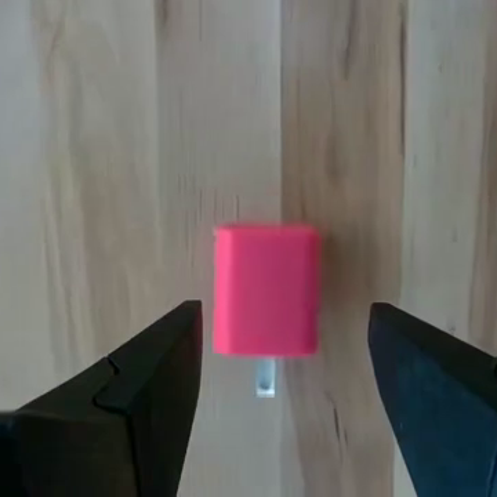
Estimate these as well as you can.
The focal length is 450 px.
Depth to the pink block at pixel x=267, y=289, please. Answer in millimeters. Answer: ~132 mm
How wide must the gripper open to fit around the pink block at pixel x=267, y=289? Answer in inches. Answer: ~1.2 in
